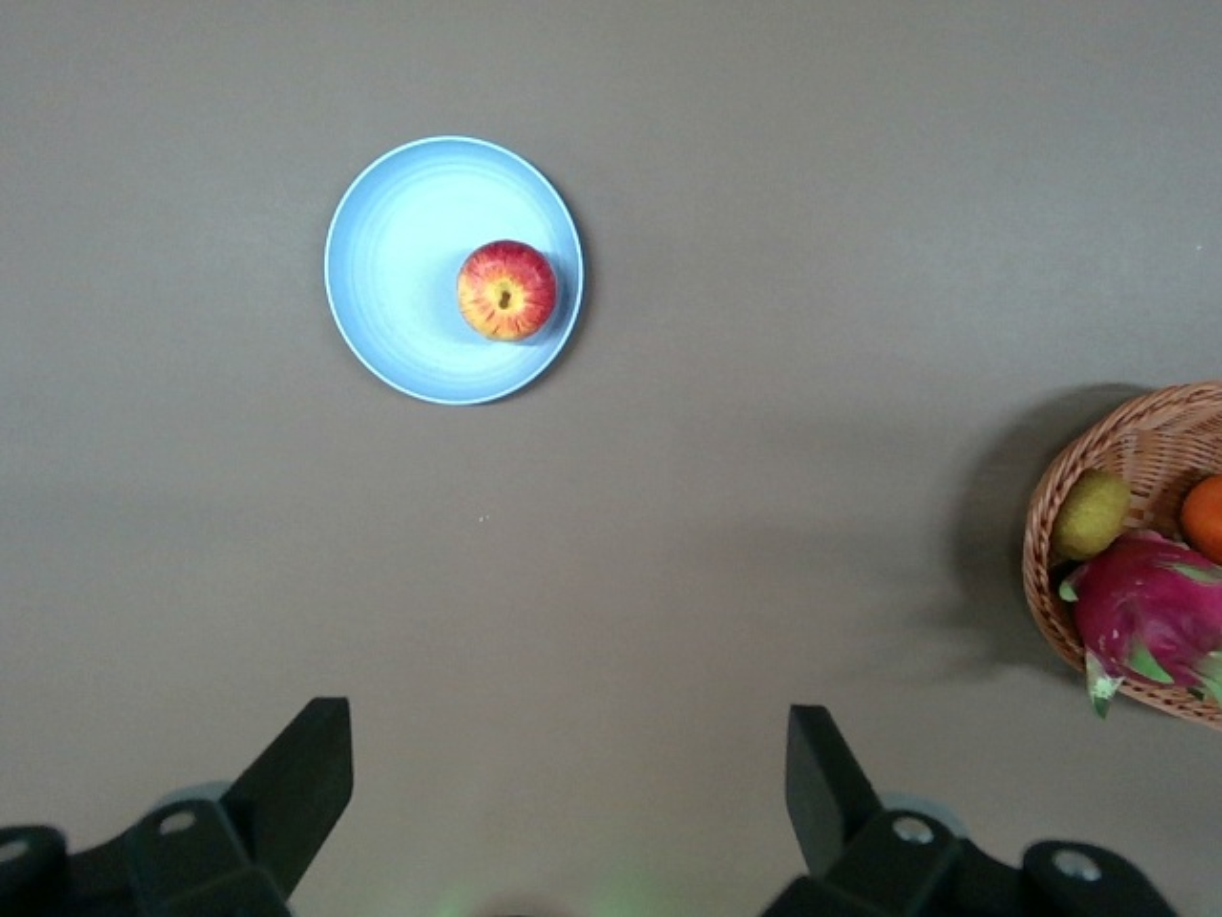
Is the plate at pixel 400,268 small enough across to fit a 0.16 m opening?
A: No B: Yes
A
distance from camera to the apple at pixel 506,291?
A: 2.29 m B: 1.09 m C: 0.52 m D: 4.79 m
C
